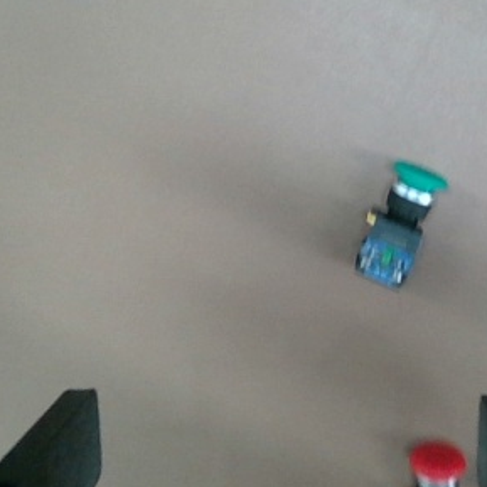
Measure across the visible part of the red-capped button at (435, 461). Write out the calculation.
Real span ≈ 3.8 cm
Edge pixels: (410, 461), (465, 461)
Span in pixels = 465 - 410 = 55 px
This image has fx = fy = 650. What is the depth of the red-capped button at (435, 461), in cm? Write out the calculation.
Distance from the camera = focal length × real span / span in pixels = 650 × 3.8 / 55 = 44.9 cm
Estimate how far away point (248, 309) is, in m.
0.466
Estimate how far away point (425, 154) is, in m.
0.443
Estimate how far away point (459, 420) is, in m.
0.457
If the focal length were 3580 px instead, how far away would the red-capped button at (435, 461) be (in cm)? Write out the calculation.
Distance from the camera = focal length × real span / span in pixels = 3580 × 3.8 / 55 = 247.3 cm
